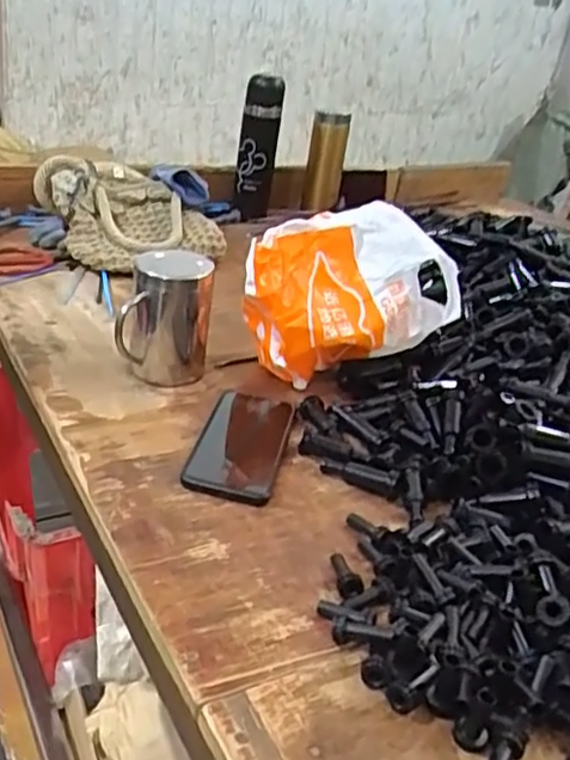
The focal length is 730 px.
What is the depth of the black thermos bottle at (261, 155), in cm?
122.7
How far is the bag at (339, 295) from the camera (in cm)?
73.5
